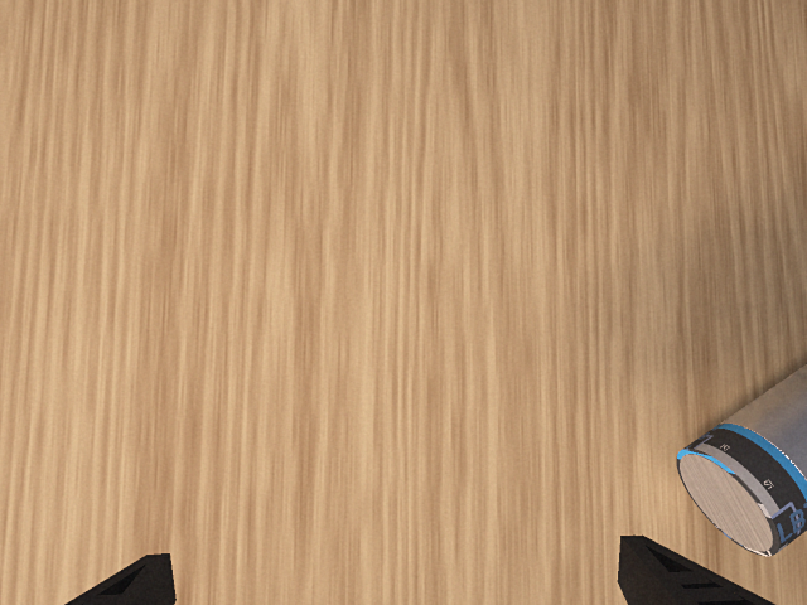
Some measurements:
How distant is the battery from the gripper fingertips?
4.4 in

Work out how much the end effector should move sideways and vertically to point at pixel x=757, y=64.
Right by 4.9 in and up by 3.7 in

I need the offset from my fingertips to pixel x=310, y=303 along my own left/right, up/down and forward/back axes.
Left by 0.9 in, up by 0.8 in and forward by 3.4 in

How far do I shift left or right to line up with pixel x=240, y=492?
Left by 1.6 in

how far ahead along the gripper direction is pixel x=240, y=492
2.6 in

